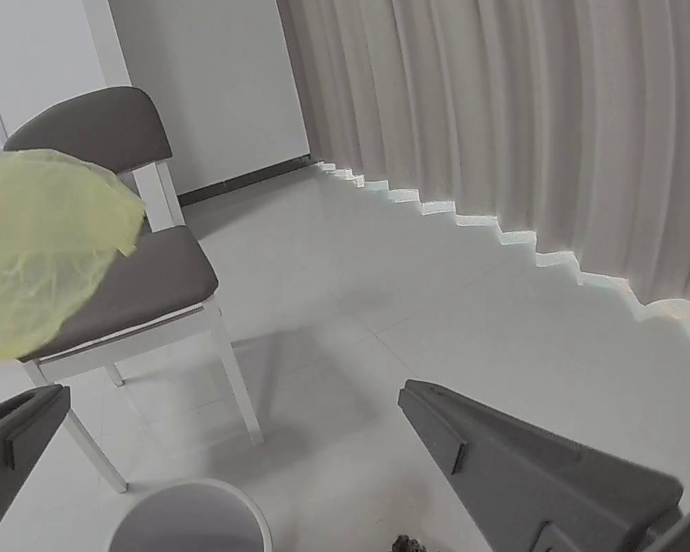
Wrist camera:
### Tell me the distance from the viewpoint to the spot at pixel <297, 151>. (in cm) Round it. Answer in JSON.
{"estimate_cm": 251}

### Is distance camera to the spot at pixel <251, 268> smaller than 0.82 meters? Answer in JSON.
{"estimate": false}

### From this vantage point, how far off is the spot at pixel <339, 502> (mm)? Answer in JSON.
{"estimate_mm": 665}

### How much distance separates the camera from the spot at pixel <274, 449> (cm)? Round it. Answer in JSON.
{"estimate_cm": 77}

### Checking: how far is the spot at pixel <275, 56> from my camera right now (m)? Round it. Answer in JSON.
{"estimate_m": 2.13}

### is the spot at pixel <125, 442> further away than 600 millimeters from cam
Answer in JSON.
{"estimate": true}

